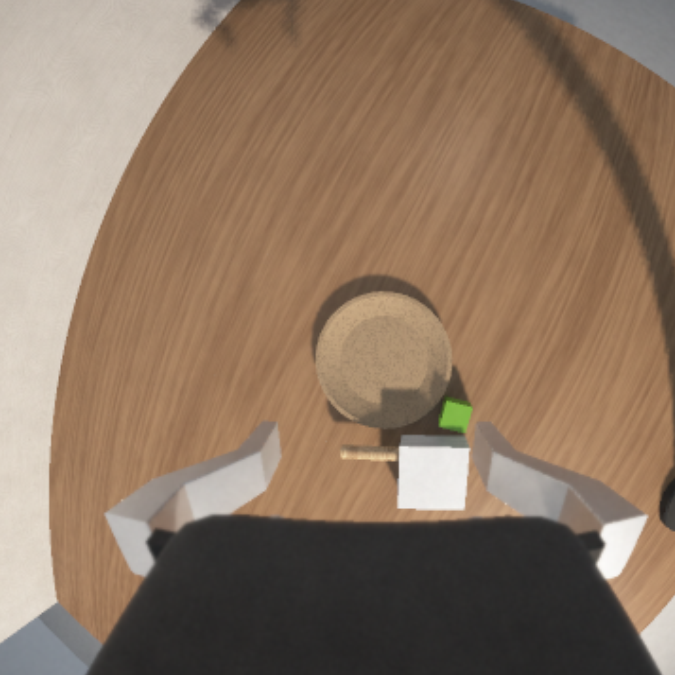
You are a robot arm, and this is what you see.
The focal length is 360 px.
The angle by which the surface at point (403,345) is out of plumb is 90°.
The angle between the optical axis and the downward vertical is 14°.
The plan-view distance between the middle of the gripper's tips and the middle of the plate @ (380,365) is 1.1 inches.
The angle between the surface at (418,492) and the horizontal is 0°.
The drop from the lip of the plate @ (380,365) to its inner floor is 0.4 inches.
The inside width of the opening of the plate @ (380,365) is 5.5 inches.
